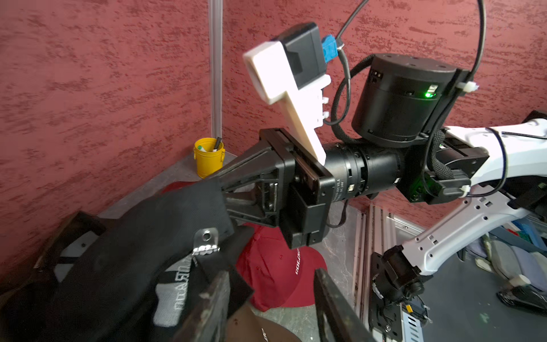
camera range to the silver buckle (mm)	137
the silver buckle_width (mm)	18
